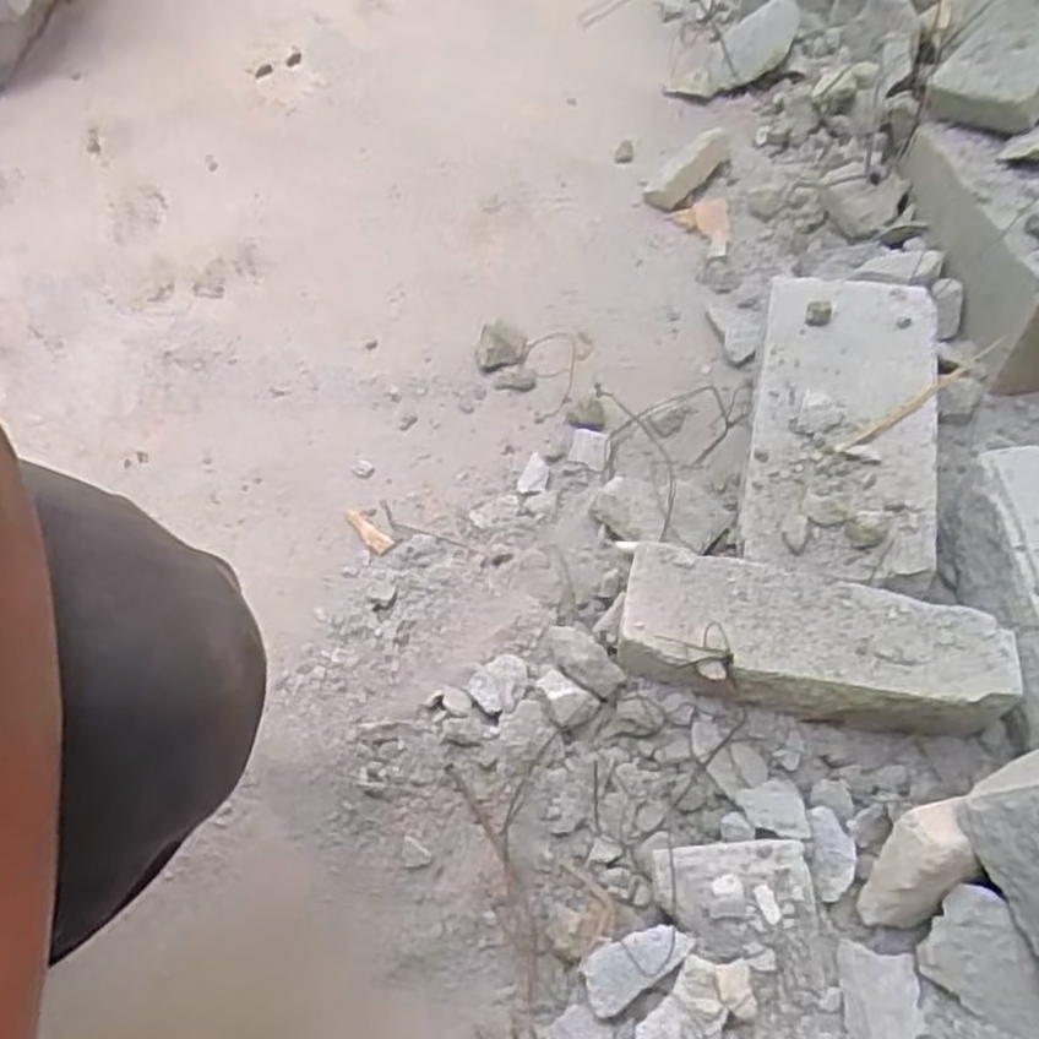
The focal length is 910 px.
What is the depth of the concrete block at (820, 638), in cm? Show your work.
Edge pixels: (622, 608), (1022, 691)
True span ≈ 21.9 cm
Span in pixels = √((1022 - 622)² + (691 - 608)²) = 409 px
Distance from the camera = focal length · true span / span in pixels = 910 · 21.9 / 409 = 48.7 cm
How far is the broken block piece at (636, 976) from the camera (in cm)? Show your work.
Edge pixels: (595, 1015), (692, 939)
True span ≈ 5.8 cm
Span in pixels = √((692 - 595)² + (1015 - 939)²) = 123 px
Distance from the camera = focal length · true span / span in pixels = 910 · 5.8 / 123 = 42.9 cm
